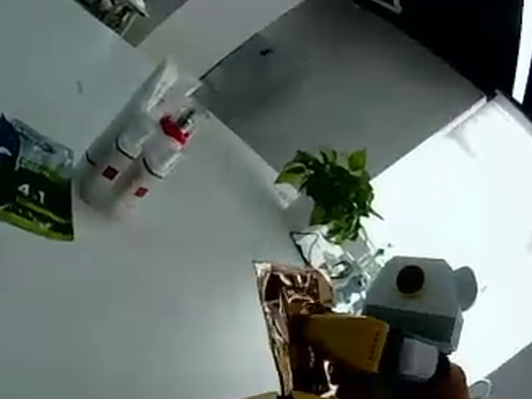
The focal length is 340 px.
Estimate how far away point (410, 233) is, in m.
2.438
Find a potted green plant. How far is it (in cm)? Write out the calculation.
Position in the image: (337, 186)
Opposite edges: (319, 153), (336, 243)
Apparent span = sqrt((336 - 319)^2 + (243 - 153)^2) = 92 px
Actual span: about 34.2 cm
Depth = focal length * actual span / apparent span = 340 * 34.2 / 92 = 126.4 cm
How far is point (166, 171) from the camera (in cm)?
37.7
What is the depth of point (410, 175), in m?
2.530
